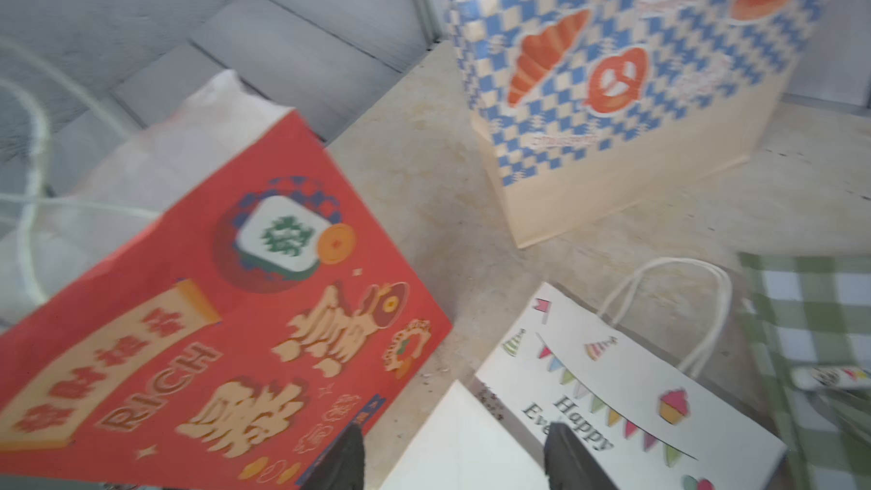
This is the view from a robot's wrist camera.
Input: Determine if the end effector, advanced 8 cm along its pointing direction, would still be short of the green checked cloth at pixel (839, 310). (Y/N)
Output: Y.
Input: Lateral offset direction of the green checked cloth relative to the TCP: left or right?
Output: Right.
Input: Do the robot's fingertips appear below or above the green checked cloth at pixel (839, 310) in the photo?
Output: Below.
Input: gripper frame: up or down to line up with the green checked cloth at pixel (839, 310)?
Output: Down.
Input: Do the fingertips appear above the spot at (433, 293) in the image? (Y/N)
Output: N.
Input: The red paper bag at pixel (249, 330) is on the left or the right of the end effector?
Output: Left.
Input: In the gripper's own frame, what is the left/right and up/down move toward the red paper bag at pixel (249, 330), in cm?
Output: Left 12.2 cm, then down 3.6 cm.
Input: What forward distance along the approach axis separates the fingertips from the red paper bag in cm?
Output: 8.4 cm.
